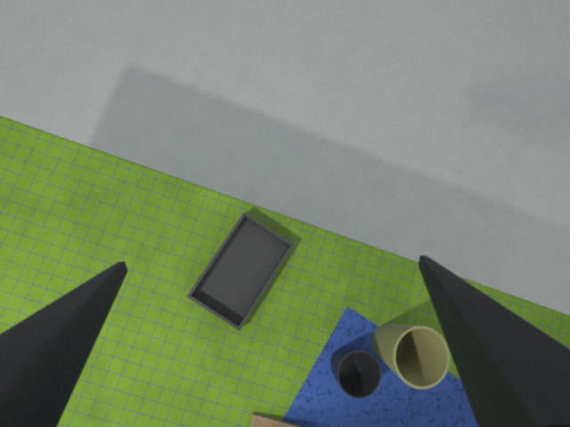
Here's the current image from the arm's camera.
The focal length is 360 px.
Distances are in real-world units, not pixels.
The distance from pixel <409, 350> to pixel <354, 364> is 0.076 metres.
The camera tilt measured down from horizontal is 78 deg.
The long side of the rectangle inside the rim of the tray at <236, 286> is 0.120 metres.
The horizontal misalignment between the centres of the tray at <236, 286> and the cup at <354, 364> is 0.188 metres.
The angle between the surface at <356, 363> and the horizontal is 0 deg.
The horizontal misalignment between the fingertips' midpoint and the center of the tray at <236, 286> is 0.004 metres.
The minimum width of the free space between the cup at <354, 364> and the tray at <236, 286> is 0.121 metres.
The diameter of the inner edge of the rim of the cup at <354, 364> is 0.051 metres.
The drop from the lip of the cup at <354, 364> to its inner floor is 0.045 metres.
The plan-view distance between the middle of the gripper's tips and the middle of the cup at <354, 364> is 0.189 metres.
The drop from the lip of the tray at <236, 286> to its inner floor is 0.020 metres.
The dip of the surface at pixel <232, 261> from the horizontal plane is 0 deg.
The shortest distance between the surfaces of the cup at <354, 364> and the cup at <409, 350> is 0.009 metres.
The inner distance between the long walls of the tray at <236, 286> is 0.071 metres.
